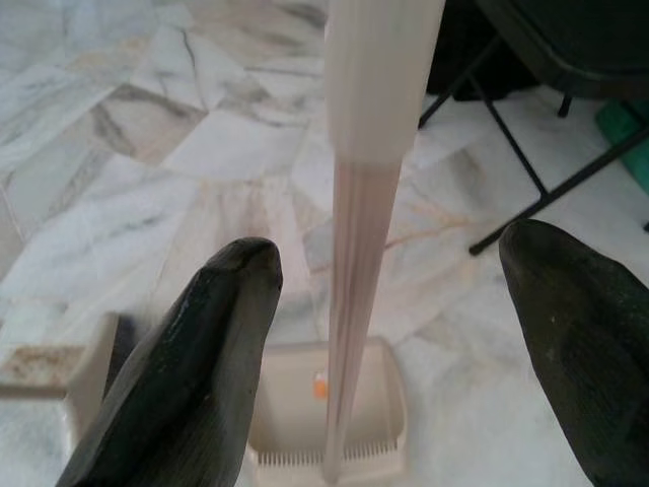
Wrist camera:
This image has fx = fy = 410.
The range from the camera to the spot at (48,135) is 102.4 cm.
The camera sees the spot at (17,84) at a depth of 113.6 cm.
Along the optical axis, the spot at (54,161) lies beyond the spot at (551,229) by 88.4 cm.
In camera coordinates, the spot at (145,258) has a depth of 82.9 cm.
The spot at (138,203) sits 90.8 cm from the camera.
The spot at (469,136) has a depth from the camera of 105.6 cm.
